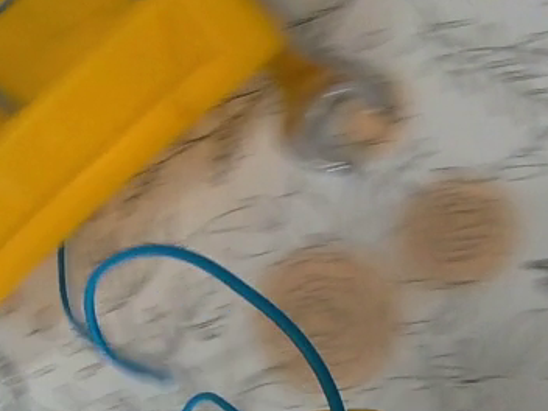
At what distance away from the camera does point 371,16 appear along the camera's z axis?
0.17 meters

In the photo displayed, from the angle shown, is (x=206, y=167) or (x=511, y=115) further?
(x=206, y=167)

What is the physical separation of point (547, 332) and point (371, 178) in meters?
0.06

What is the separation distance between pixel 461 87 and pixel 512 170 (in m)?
0.03

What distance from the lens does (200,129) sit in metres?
0.18

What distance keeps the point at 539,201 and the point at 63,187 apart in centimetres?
11.5

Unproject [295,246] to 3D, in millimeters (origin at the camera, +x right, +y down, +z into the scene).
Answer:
(6, 11, 164)

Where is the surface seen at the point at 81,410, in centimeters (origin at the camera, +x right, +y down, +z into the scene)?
(-5.6, 6.0, 18.3)

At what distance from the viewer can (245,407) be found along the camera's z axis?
162 mm

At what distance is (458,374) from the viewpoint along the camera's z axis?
14.1 cm

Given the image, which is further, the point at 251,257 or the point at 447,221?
the point at 251,257

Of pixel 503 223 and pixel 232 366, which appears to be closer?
pixel 503 223

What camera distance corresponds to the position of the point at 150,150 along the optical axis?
153mm

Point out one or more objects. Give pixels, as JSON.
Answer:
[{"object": "thin blue cable", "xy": [223, 276]}]

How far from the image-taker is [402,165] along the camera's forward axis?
0.509 ft

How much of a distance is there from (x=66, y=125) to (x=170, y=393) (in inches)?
3.05

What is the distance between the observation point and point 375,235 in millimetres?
155

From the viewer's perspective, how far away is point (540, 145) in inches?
5.58
